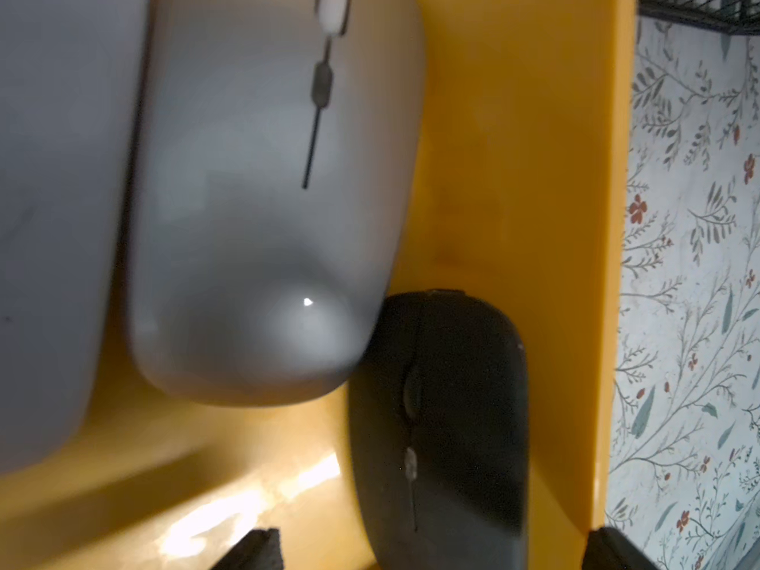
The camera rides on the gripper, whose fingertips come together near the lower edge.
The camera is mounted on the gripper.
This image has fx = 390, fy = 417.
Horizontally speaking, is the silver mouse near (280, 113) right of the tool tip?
Nope
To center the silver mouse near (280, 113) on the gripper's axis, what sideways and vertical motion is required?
Left 2.7 cm, then up 8.9 cm
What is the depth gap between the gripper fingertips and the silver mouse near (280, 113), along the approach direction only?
1.9 cm
